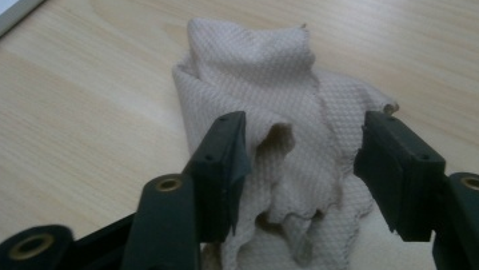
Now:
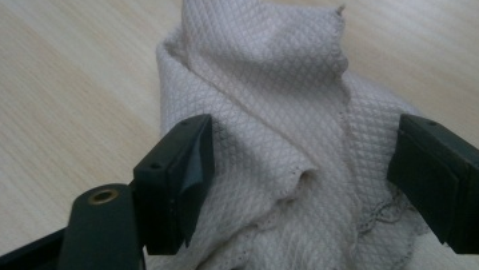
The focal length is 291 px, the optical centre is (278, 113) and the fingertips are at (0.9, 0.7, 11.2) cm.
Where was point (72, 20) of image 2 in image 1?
[91, 64]
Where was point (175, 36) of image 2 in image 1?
[185, 60]
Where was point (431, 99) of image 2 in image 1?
[377, 79]
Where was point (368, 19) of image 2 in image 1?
[322, 31]
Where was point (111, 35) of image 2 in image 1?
[127, 71]
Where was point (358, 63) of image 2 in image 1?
[320, 62]
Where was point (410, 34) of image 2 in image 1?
[354, 37]
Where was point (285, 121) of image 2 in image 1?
[276, 104]
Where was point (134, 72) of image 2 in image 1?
[152, 95]
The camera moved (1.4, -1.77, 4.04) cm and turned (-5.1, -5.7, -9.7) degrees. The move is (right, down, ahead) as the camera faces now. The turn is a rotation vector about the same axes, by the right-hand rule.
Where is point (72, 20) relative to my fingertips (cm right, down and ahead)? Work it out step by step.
Match in image 1: (91, 64)
Lens distortion: small
With the camera's turn undone = (91, 64) rotated by (5.1, 5.7, 9.7) degrees = (138, 13)
Parallax in x = 138 − 72 = 66 px
Pixels from centre = 138 − 278 = -140 px
Depth = (focal length × move right − pixels from centre × move ahead) ÷ parallax = (291 × 1.4 − (-140) × 4.04) ÷ 66 = (407.4 − (-565.6)) ÷ 66 = 973 ÷ 66 = 14.7 cm
Right of the camera = (x − centre x) × depth ÷ focal length = (72 − 278) × 14.7 ÷ 291 = -10.4 cm
Down from the camera = (y − centre y) × depth ÷ focal length = (20 − 113) × 14.7 ÷ 291 = -4.7 cm
From the fingertips = (right, down, depth) − fingertips = (-10.4, -4.7, 14.7) − (0.9, 0.7, 11.2) = (-11.3, -5.4, 3.5) cm
Would the fingertips close on that exact spot? no
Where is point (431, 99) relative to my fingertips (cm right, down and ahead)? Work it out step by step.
Match in image 1: (377, 79)
Lens distortion: small
With the camera's turn undone = (377, 79) rotated by (5.1, 5.7, 9.7) degrees = (419, 71)
Parallax in y = 71 − 99 = -28 px
Pixels from centre = 71 − 113 = -42 px
Depth = (focal length × move down − pixels from centre × move ahead) ÷ parallax = (291 × (-1.77) − (-42) × 4.04) ÷ (-28) = (-515.07 − (-169.68)) ÷ (-28) = -345.39 ÷ (-28) = 12.3 cm
Right of the camera = (x − centre x) × depth ÷ focal length = (431 − 278) × 12.3 ÷ 291 = 6.5 cm
Down from the camera = (y − centre y) × depth ÷ focal length = (99 − 113) × 12.3 ÷ 291 = -0.6 cm
From the fingertips = (right, down, depth) − fingertips = (6.5, -0.6, 12.3) − (0.9, 0.7, 11.2) = (5.6, -1.3, 1.1) cm
Would the fingertips close on that exact spot? no
